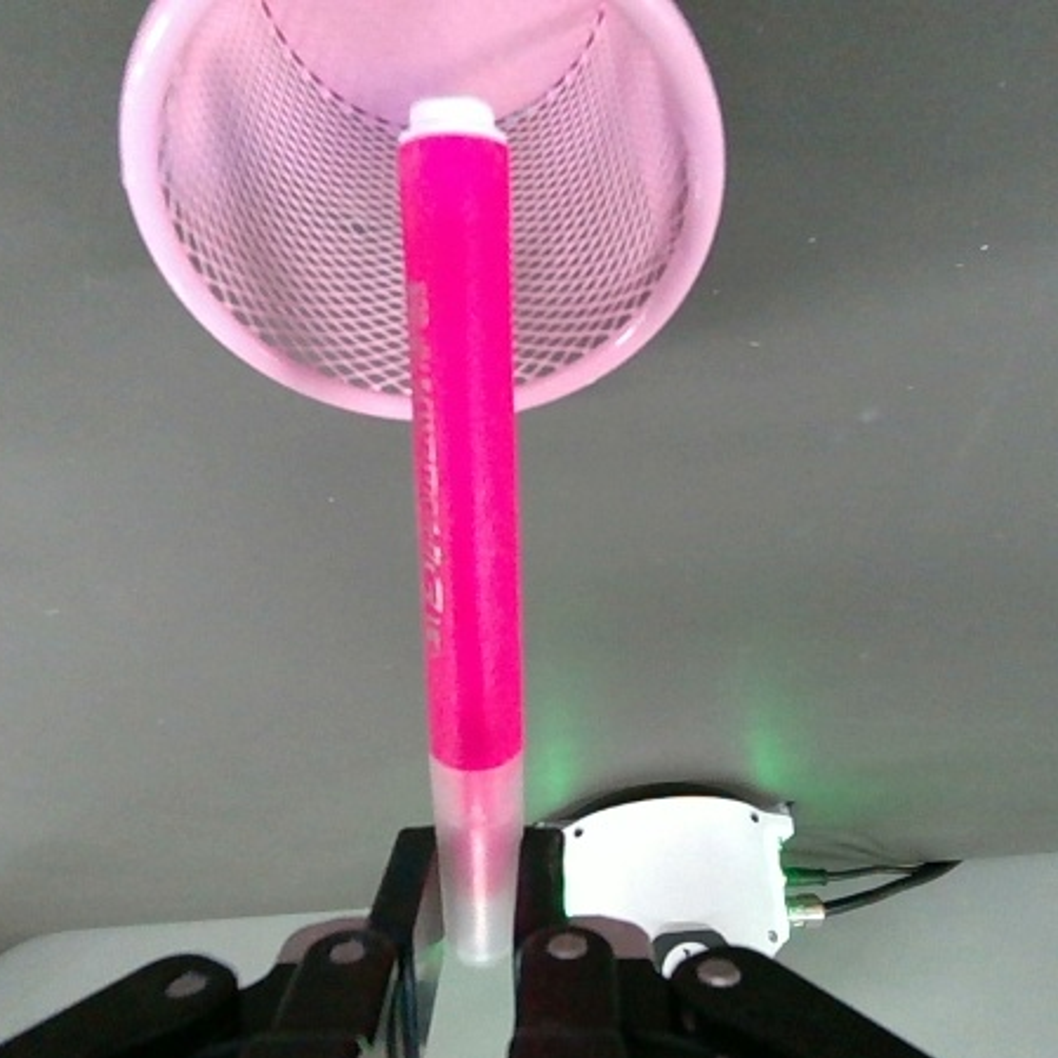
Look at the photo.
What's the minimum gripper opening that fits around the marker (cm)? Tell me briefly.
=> The width of the marker is 1.4 centimetres.
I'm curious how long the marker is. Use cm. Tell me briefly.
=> In real life, the marker is about 13.0 centimetres long.
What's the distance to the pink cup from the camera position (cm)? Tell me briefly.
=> From where the picture was taken, the pink cup is about 16.0 centimetres away.
